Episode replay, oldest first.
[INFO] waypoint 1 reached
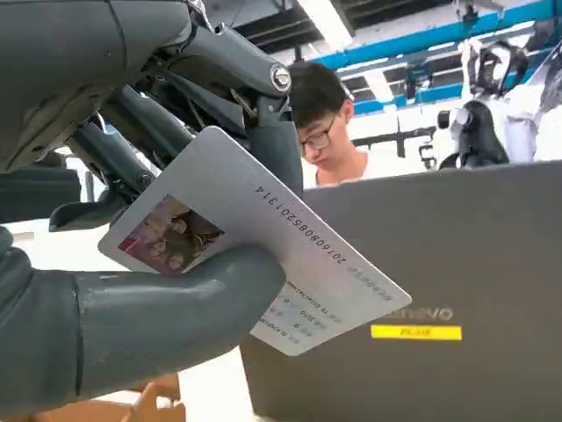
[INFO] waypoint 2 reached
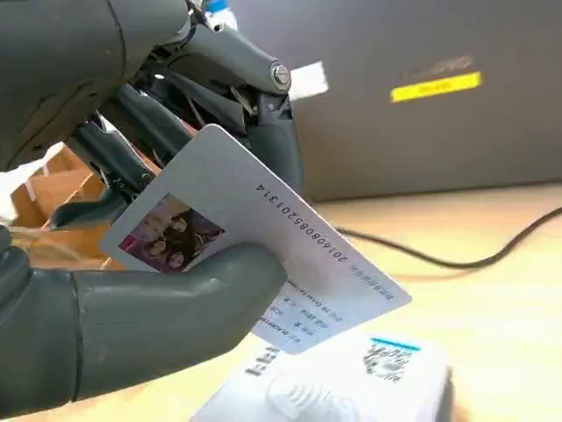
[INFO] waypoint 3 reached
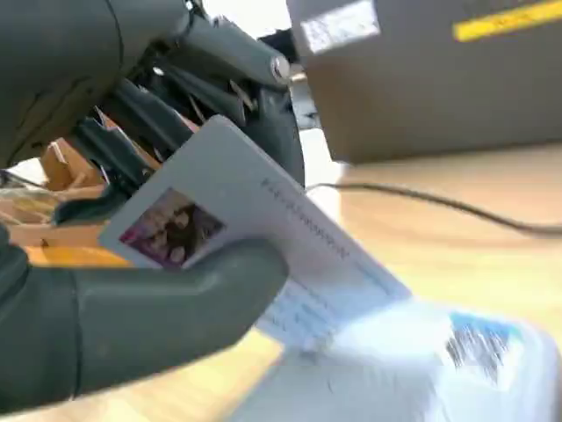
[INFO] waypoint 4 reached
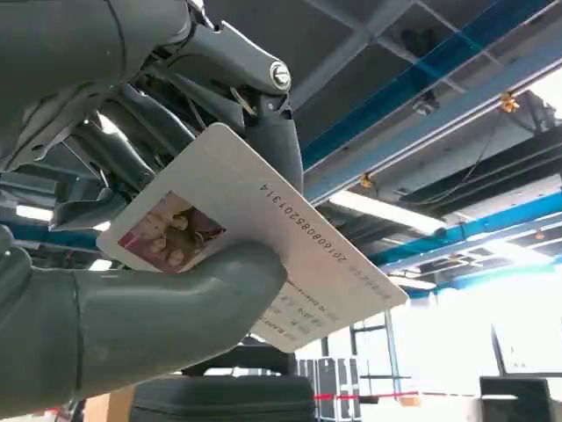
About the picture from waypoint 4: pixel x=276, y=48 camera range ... 82.0 in
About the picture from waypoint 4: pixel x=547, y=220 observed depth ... 131.5 in
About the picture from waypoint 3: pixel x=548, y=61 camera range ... 12.2 in
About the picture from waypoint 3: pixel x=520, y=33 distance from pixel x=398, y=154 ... 5.7 in
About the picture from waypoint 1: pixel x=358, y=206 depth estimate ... 13.6 in
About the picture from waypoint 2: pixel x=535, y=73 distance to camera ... 13.1 in
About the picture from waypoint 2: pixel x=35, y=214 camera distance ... 16.0 in
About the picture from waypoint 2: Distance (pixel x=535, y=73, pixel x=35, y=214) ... 20.1 in
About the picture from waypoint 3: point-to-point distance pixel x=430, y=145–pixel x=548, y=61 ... 4.5 in
